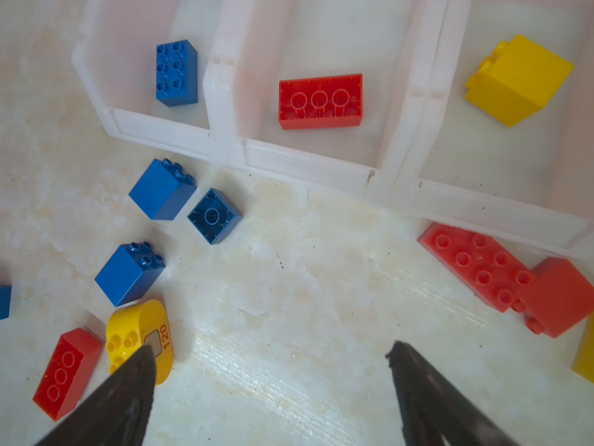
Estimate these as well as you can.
Q: With a gradient filter shading the upper part of the frame, which of the rounded yellow brick at pixel [138, 325] or the six-stud blue brick at pixel [176, 54] receives heavier shading?
A: the six-stud blue brick
Q: In the camera's view, which way, right or left, should the rounded yellow brick at pixel [138, 325] be pushed to move it away from the gripper?
A: left
Q: Suppose the gripper picks items starting from the bottom of the frame and working up. Which of the six-stud blue brick at pixel [176, 54] or the rounded yellow brick at pixel [138, 325] does it pick second?
A: the six-stud blue brick
